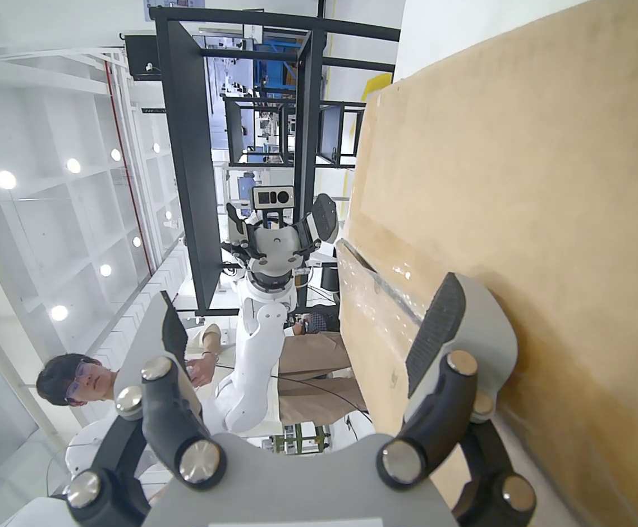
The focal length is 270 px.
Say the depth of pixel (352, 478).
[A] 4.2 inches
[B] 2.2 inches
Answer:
B
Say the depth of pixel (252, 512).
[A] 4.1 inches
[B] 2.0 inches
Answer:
B
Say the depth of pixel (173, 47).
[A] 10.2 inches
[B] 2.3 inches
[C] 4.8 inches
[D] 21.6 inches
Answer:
D
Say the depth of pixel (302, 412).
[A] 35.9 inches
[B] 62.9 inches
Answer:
A
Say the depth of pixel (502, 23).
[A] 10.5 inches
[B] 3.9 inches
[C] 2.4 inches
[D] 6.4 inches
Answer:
A
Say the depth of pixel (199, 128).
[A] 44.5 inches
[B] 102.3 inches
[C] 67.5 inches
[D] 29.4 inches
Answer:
D
